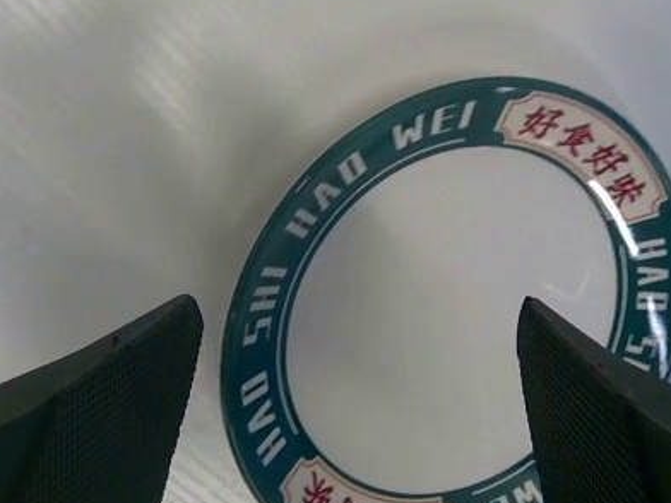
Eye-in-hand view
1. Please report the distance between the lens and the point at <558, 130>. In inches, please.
I'd estimate 9.6 inches.
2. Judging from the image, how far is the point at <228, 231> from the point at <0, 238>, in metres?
Close to 0.068 metres.
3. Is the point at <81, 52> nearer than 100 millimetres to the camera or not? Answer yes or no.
no
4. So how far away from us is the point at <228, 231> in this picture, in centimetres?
Looks like 22.8 centimetres.
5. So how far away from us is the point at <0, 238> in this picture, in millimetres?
Approximately 207 millimetres.
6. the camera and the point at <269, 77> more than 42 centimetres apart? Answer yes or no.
no
